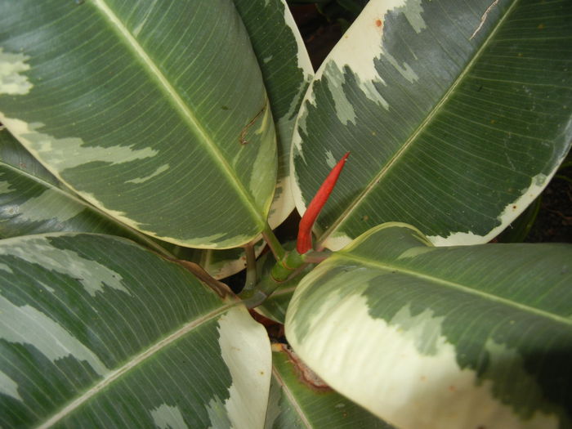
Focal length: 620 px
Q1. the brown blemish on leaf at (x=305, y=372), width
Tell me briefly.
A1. 0.4in wide.

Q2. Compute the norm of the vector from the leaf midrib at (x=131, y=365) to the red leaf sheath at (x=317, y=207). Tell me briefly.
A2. Around 5.2in, point to point.

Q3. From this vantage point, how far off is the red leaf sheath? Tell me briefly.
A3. Looks like 13.5in.

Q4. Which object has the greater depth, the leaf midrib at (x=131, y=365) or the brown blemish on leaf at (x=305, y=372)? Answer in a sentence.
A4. It's the brown blemish on leaf.

